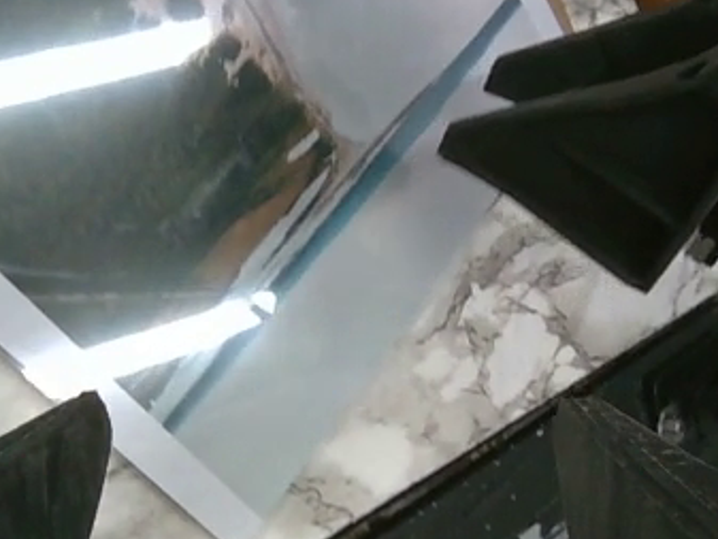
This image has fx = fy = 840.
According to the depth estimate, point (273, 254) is 12.8 inches from the camera.
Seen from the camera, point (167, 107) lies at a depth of 11.7 inches.
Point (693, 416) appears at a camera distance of 20.3 inches.
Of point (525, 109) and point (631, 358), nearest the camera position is point (525, 109).
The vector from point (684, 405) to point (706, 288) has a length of 3.3 inches.
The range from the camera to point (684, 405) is 20.1 inches.
